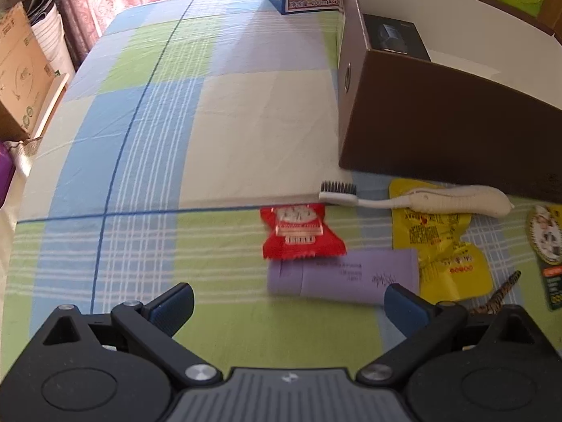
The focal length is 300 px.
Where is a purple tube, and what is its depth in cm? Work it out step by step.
Pixel: (361, 275)
Edges: (343, 256), (343, 301)
Span in pixels = 301 − 256 = 45 px
Actual span ≈ 3.0 cm
Distance = focal length × actual span / span in pixels = 300 × 3.0 / 45 = 20.0 cm
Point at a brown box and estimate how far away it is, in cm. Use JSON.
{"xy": [504, 111], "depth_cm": 16.1}
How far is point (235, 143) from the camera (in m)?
0.265
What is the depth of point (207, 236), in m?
0.225
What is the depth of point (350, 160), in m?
0.240
